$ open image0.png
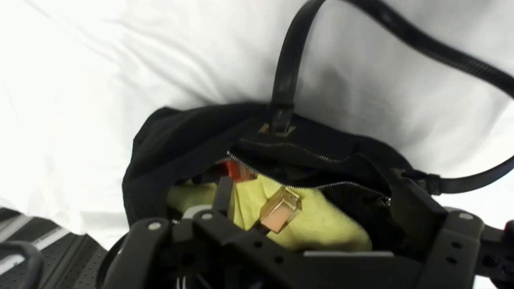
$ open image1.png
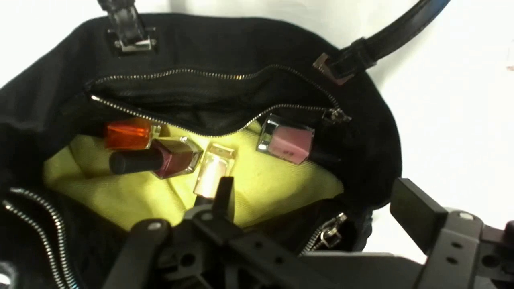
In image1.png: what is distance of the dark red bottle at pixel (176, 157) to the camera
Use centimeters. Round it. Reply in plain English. It's about 24 cm away.
